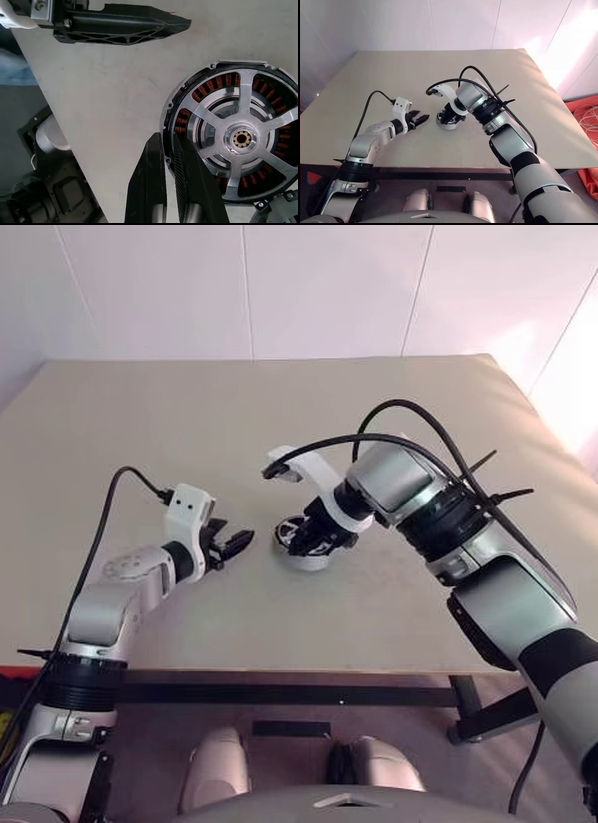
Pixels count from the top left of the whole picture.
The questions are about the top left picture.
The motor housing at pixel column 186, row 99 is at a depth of 0.094 m.
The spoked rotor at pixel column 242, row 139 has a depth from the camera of 0.093 m.
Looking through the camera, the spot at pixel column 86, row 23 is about 0.108 m away.
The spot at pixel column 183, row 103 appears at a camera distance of 0.094 m.
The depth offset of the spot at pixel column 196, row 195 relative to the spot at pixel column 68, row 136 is -0.163 m.
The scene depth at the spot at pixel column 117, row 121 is 0.198 m.
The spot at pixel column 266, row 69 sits 0.088 m from the camera.
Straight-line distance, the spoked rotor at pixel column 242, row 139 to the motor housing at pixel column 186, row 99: 0.035 m.
